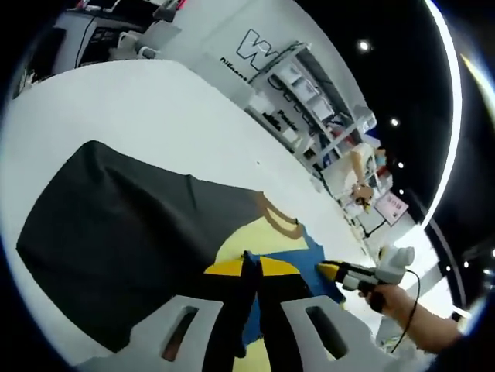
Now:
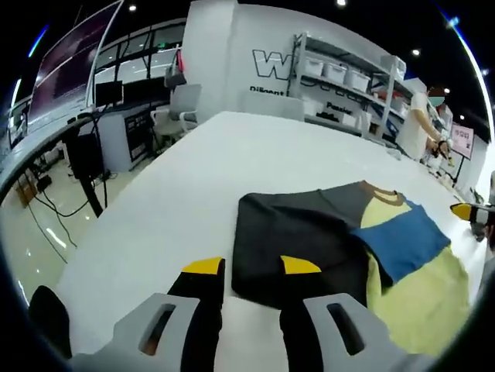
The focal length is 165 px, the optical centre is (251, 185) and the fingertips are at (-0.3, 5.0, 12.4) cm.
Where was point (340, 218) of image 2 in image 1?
[183, 224]
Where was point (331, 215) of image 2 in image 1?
[173, 214]
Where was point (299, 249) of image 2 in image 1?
[99, 243]
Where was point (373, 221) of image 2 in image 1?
[243, 248]
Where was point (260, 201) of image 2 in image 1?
[97, 153]
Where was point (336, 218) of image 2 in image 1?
[172, 222]
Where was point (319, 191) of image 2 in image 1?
[189, 178]
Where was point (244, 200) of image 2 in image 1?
[85, 146]
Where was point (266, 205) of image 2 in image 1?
[99, 163]
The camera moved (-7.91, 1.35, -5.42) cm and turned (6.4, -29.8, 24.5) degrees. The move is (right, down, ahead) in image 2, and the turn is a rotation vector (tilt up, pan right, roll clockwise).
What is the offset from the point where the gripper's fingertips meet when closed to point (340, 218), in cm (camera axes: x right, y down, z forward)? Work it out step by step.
In image 1: (183, 224)
Lens distortion: too large to triangulate
Depth by eye ≈ 18.3 cm
Right of the camera ≈ 11.3 cm
Down from the camera ≈ 4.1 cm
Offset = (right, down, depth) - fingertips = (11.3, 4.1, 18.3) - (-0.3, 5.0, 12.4) = (11.6, -0.9, 5.9) cm
Between the fingers? no
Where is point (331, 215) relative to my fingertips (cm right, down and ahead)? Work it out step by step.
In image 1: (173, 214)
Lens distortion: too large to triangulate
Depth by eye ≈ 18.8 cm
Right of the camera ≈ 10.1 cm
Down from the camera ≈ 3.7 cm
Offset = (right, down, depth) - fingertips = (10.1, 3.7, 18.8) - (-0.3, 5.0, 12.4) = (10.4, -1.3, 6.4) cm
Between the fingers? no
